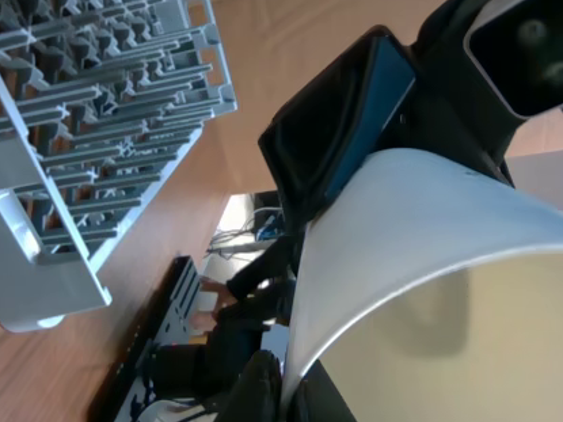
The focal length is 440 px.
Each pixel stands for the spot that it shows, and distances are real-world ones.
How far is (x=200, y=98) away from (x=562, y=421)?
640 mm

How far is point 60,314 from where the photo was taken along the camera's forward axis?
34.6cm

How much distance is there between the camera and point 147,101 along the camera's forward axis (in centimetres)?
54.8

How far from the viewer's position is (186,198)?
741mm

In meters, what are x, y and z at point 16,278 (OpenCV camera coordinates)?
(-0.199, 0.051, 0.328)

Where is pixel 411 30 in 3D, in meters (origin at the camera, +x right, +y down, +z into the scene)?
(0.236, -0.328, 0.803)

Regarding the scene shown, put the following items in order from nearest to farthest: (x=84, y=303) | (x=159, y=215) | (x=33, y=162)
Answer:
(x=33, y=162) → (x=84, y=303) → (x=159, y=215)

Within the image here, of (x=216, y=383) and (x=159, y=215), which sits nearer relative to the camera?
(x=216, y=383)

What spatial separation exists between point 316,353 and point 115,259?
0.491m

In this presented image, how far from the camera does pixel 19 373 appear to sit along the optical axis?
364mm

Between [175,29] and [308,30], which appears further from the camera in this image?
[308,30]

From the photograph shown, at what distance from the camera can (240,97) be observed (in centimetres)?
90.1

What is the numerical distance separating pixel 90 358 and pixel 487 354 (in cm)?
43.9

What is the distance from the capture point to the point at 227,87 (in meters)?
0.706

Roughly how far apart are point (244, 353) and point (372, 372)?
37.6 centimetres

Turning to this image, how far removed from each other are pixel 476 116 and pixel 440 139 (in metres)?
0.019

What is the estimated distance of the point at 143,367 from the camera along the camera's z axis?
505mm

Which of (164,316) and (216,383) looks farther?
(164,316)

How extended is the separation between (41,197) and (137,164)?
0.208m

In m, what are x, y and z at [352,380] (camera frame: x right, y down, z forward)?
(0.019, 0.046, 0.118)

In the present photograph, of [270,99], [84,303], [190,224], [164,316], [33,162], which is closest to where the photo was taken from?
[33,162]

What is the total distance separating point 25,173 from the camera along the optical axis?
28.4 cm

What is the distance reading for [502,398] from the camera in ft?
0.353
